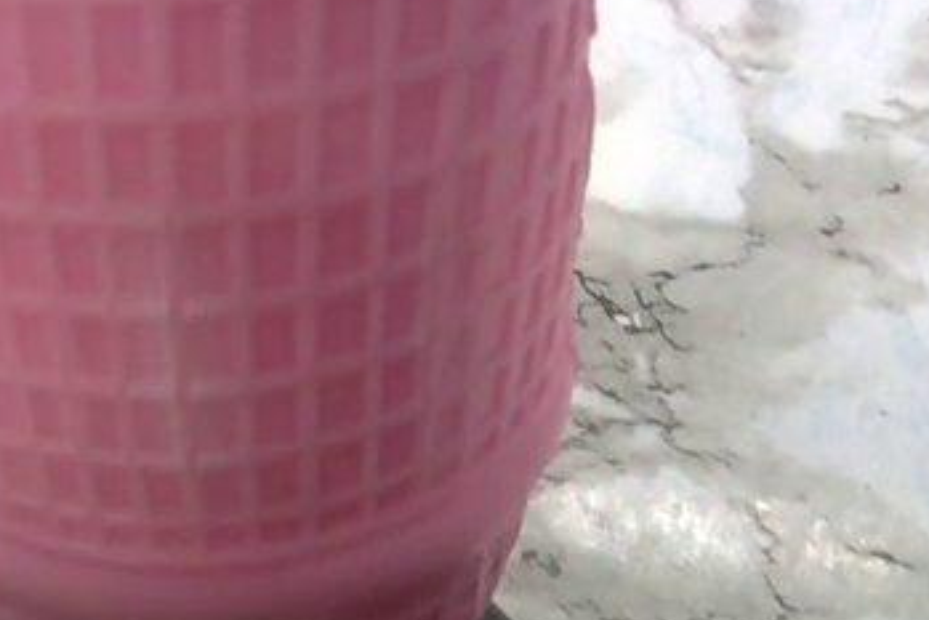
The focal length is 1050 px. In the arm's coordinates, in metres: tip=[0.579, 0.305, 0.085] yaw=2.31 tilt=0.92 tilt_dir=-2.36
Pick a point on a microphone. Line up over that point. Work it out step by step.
Microphone: at (166, 264)
Spot straight below the gripper: (278, 569)
Error right in the picture ≈ 0.005 m, after correcting for the viewing angle (in raw pixels, the point is left of the landing spot)
Error up in the picture ≈ 0.023 m
Picture right, in the arm's axes = (cos(yaw), sin(yaw)) = (cos(2.31), sin(2.31)) = (-0.674, 0.739)
Picture up, in the arm's axes = (-sin(yaw), cos(yaw)) = (-0.739, -0.674)
Move = error right × picture right + error up × picture up = 0.005 × (-0.674, 0.739) + 0.023 × (-0.739, -0.674) = (-0.020, -0.012) m
Target = tip + move = (0.579, 0.305) + (-0.020, -0.012) = (0.559, 0.293) m
Length of the move = √((-0.020)² + (-0.012)²) = 0.023 m
Already lined up (within 0.02 m)? 0.023 ≥ 0.02, so no
